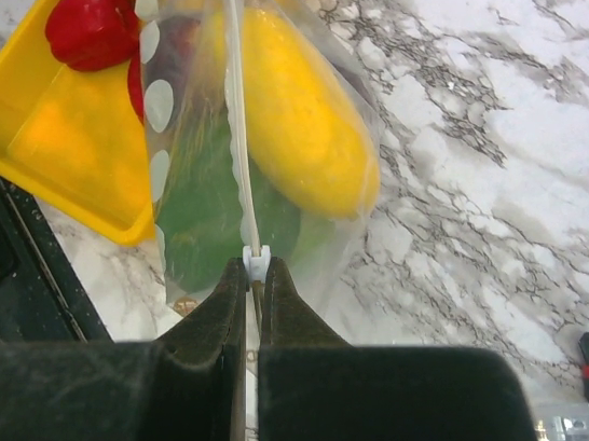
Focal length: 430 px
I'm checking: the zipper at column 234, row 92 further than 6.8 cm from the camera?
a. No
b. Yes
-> b
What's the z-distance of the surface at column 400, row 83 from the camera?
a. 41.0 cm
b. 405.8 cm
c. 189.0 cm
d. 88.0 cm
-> a
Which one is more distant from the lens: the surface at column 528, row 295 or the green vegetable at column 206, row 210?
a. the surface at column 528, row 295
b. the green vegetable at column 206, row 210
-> a
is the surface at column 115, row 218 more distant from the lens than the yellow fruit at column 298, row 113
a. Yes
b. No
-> a
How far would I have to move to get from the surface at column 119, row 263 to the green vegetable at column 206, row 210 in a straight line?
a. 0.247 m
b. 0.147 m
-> a
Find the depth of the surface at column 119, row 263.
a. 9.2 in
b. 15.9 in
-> b
